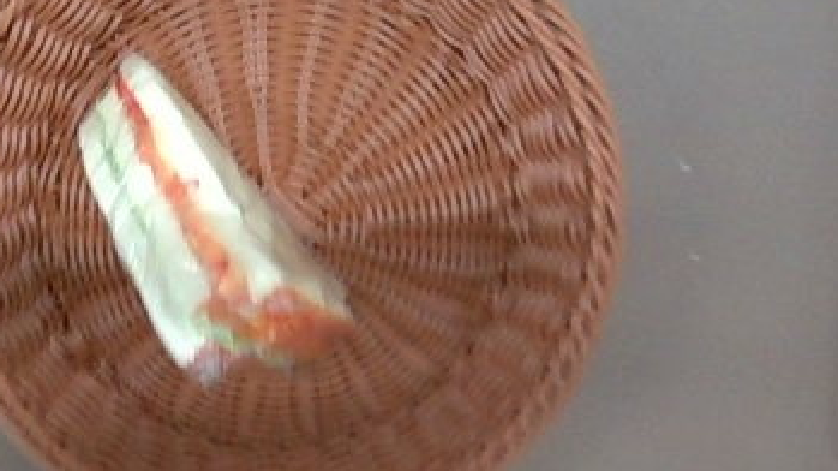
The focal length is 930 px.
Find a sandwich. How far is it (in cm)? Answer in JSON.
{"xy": [207, 246], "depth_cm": 33.6}
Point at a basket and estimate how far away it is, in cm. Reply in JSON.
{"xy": [517, 49], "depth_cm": 37.8}
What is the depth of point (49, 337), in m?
0.437
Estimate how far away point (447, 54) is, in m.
0.402
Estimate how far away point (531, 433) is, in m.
0.410
